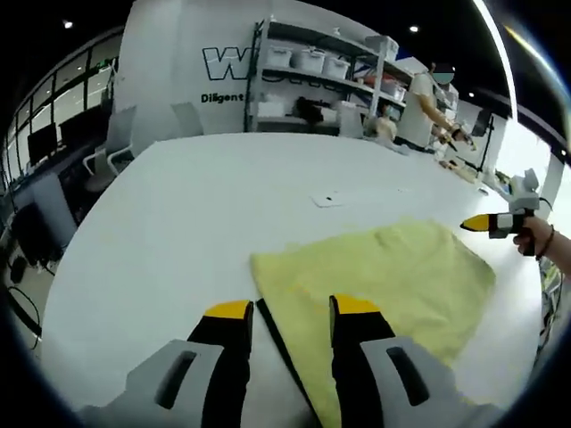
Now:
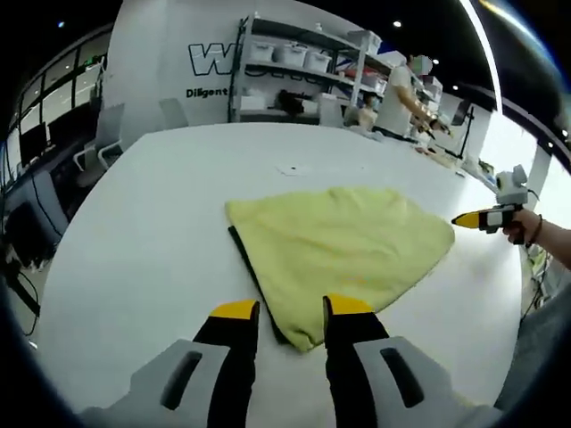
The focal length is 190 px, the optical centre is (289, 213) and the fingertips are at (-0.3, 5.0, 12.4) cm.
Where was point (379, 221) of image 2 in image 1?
[429, 272]
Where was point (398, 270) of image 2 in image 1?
[449, 337]
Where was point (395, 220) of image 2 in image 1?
[445, 269]
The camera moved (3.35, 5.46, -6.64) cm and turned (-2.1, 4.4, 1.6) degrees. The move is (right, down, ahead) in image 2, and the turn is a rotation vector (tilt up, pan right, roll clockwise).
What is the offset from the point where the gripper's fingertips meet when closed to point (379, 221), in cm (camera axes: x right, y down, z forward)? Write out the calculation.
Same point in image 1: (429, 272)
Lens distortion: too large to triangulate
Depth: about 27.7 cm
Right of the camera: about 14.3 cm
Down from the camera: about 1.3 cm
From the fingertips = (right, down, depth) - fingertips = (14.3, 1.3, 27.7) - (-0.3, 5.0, 12.4) = (14.6, -3.7, 15.3) cm
Would closing now pinch that exact spot? no
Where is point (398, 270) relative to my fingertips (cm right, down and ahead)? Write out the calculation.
Same point in image 1: (449, 337)
Lens distortion: too large to triangulate
Depth: about 19.5 cm
Right of the camera: about 13.2 cm
Down from the camera: about 6.9 cm
From the fingertips = (right, down, depth) - fingertips = (13.2, 6.9, 19.5) - (-0.3, 5.0, 12.4) = (13.5, 1.9, 7.1) cm
Would closing now pinch that exact spot? no
